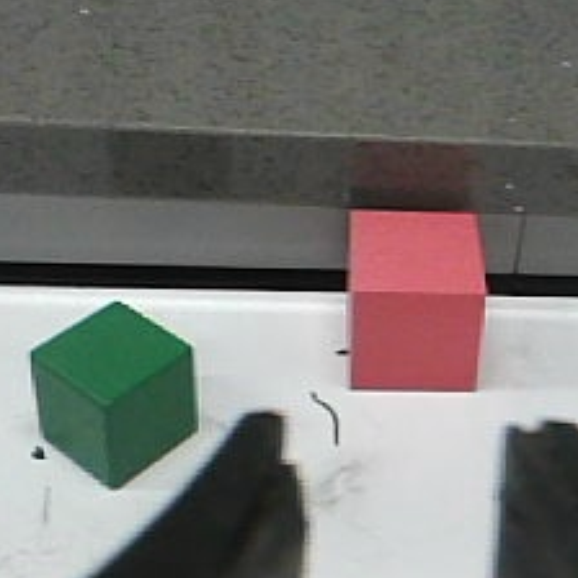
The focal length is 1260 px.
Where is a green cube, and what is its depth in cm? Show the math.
Location: (117, 375)
Edge pixels: (48, 438), (185, 341)
Apparent size = √((185 − 48)² + (438 − 341)²) = 168 px
Real size ≈ 7.2 cm
Distance from the camera = focal length × real size / apparent size = 1260 × 7.2 / 168 = 54.0 cm
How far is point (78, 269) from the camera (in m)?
0.631
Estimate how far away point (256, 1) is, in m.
0.690
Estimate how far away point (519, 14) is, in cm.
70.0
